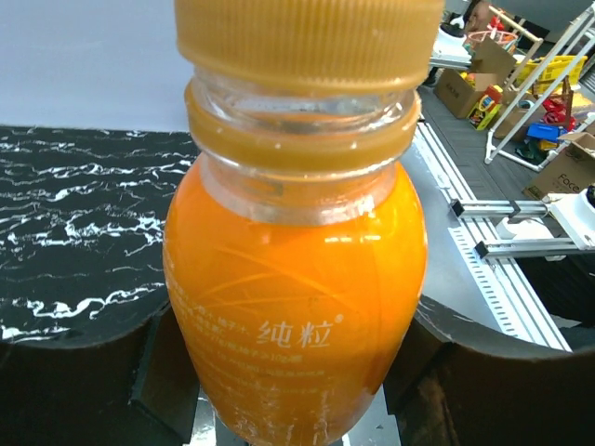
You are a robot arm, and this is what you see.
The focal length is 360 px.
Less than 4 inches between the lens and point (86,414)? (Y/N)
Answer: Y
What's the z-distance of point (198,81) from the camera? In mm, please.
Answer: About 60 millimetres from the camera.
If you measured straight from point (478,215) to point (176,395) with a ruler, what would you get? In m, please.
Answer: I'd say 0.838 metres.
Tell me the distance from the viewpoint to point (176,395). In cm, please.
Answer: Looks like 9.4 centimetres.
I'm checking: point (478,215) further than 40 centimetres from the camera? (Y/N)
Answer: Y
